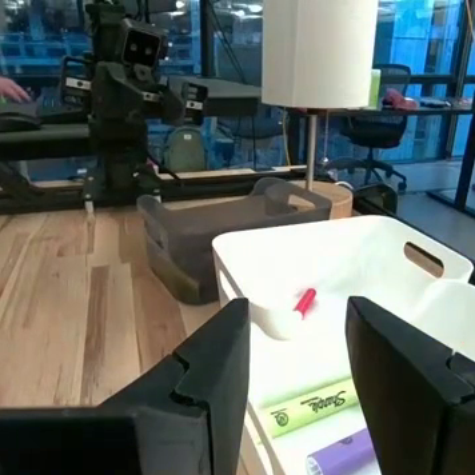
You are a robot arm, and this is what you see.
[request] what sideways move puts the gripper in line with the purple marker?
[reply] right by 3.1 cm
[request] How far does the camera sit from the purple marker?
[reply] 22.9 cm
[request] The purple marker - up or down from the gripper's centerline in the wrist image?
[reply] down
